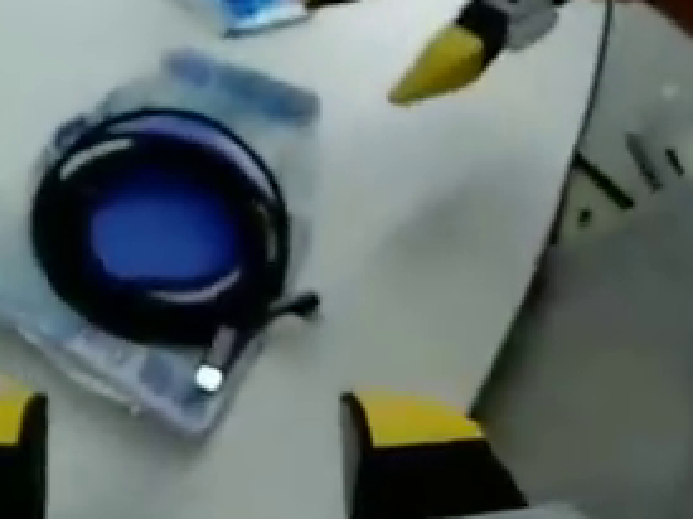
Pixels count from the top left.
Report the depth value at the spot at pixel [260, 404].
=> 20 cm.
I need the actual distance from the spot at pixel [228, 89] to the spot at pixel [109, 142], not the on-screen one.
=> 9 cm.
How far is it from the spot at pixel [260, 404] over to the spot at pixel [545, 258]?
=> 24 cm.
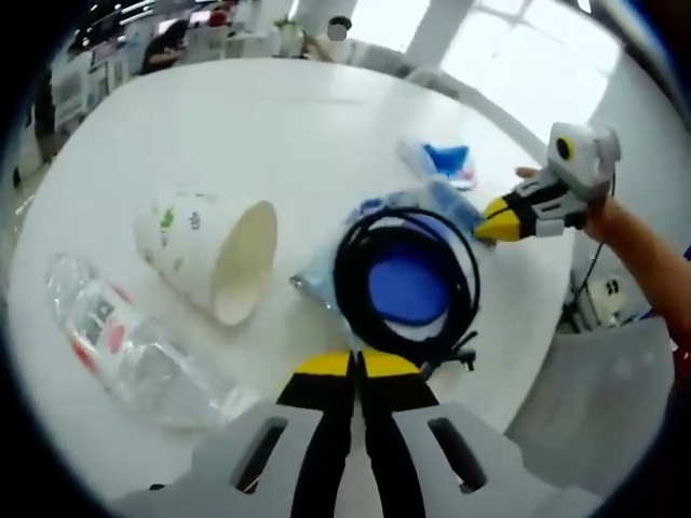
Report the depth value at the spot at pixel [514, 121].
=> 156 cm.
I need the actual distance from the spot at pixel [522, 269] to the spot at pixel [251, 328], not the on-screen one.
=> 33 cm.
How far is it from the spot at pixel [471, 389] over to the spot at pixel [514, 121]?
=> 249 cm.
